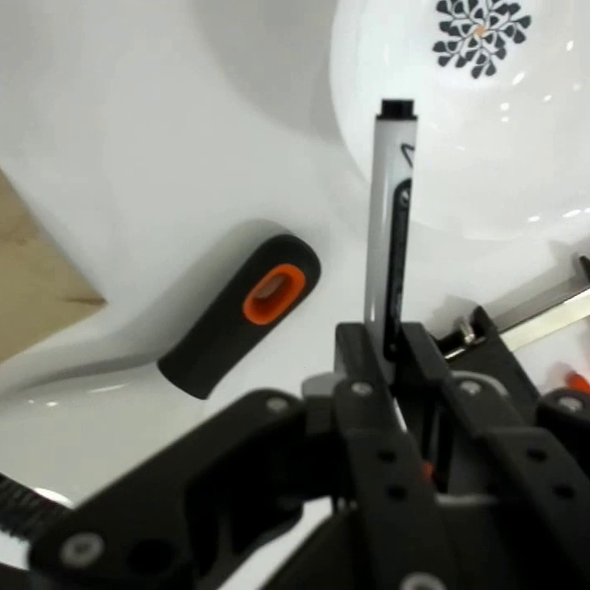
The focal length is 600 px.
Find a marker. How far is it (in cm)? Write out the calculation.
Pixel: (390, 204)
Edge pixels: (367, 239), (406, 242)
Apparent size = √((406 − 367)² + (242 − 239)²) = 39 px
Physical size ≈ 1.0 cm
Distance = focal length × physical size / apparent size = 600 × 1.0 / 39 = 15.4 cm
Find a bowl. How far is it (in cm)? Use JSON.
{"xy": [560, 138], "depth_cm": 28.6}
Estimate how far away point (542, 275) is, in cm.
35.2
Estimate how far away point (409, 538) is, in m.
0.077
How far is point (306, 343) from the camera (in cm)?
36.3
